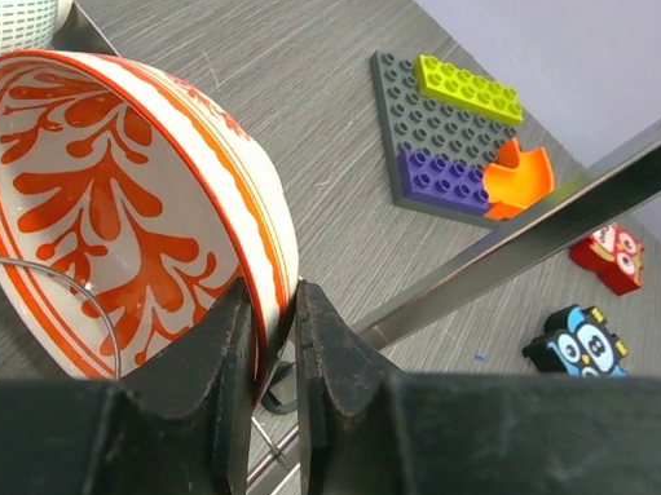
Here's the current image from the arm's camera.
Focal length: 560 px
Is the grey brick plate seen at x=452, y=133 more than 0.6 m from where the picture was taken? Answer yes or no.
no
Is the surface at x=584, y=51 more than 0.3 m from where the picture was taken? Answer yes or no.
yes
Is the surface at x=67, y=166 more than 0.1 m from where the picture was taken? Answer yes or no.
yes
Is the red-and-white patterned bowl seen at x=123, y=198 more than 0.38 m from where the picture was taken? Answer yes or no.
no
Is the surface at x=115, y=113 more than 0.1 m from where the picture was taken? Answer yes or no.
yes
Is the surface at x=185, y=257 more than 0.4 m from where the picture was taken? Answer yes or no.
no
